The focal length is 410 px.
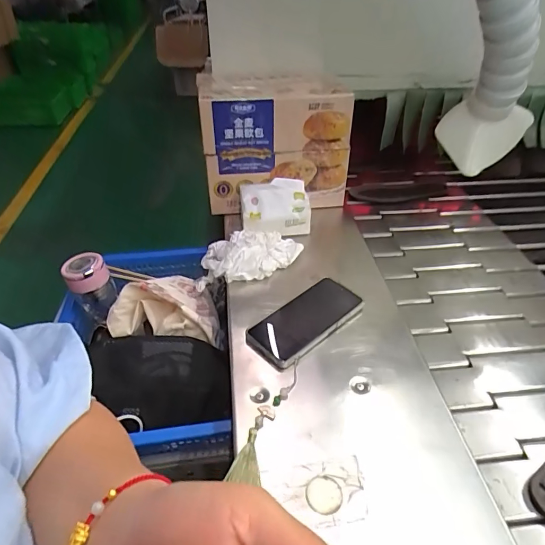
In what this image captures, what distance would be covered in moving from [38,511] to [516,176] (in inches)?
45.89

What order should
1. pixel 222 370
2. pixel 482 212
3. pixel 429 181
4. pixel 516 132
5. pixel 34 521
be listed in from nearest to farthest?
1. pixel 34 521
2. pixel 222 370
3. pixel 516 132
4. pixel 482 212
5. pixel 429 181

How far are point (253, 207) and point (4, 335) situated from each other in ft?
1.60

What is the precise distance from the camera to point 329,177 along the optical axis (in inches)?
31.22

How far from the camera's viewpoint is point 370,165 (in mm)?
1059

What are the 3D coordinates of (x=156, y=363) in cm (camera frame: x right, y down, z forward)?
(-16.6, 13.1, 58.5)

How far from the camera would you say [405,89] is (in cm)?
91.8

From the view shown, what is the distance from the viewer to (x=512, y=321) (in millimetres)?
650

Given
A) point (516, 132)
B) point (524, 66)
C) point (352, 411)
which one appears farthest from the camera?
point (516, 132)

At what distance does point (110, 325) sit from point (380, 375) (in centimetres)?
42.0

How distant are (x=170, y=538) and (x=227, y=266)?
19.42 inches

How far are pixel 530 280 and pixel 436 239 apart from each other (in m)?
0.18

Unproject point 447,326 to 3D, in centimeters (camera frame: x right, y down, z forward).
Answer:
(27.3, 8.4, 63.6)

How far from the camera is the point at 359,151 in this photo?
101.8cm

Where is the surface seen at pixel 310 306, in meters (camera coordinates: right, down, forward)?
(0.055, 0.049, 0.590)

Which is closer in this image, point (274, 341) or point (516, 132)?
point (274, 341)

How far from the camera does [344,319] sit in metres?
0.57

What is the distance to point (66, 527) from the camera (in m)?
0.22

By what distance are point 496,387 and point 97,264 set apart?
61.1cm

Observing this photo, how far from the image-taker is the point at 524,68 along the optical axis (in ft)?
2.19

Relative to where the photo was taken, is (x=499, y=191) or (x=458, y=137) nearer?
(x=458, y=137)

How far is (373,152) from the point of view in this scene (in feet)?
3.36

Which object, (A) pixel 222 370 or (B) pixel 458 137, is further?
(B) pixel 458 137
